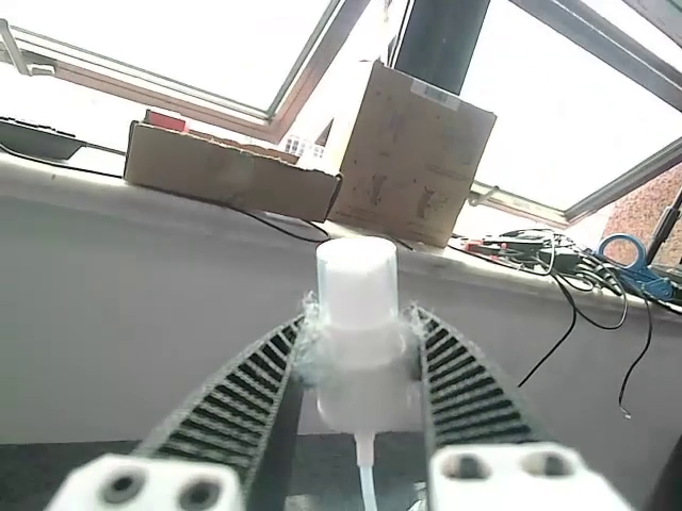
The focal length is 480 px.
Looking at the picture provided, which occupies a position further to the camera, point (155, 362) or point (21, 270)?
point (155, 362)

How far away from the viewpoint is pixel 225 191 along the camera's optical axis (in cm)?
41.3

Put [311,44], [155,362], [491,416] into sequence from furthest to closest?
[311,44], [155,362], [491,416]

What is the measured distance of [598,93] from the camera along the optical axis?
906 mm

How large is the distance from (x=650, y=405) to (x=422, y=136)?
27.58 inches

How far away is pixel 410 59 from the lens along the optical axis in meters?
0.614

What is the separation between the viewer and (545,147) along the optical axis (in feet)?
3.458

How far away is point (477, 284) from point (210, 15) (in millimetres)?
559

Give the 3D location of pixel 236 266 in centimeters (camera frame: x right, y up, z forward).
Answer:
(-10.5, -1.2, 47.9)

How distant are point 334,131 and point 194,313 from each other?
26.5 cm

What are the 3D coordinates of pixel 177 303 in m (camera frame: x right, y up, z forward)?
(-0.158, -0.047, 0.464)

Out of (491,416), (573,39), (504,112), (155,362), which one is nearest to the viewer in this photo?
(491,416)

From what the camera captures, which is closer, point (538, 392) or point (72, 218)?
point (72, 218)

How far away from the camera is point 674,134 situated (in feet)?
3.307

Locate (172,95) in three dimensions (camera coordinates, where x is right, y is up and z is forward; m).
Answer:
(-0.283, 0.268, 0.810)

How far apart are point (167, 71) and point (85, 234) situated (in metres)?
0.508

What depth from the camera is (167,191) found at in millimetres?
401

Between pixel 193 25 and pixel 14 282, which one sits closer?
pixel 14 282

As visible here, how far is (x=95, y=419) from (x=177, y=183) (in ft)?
0.813

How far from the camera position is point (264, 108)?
2.897ft

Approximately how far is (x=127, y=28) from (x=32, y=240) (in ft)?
1.593

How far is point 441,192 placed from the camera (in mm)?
572

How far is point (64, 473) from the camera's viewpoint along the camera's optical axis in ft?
1.408
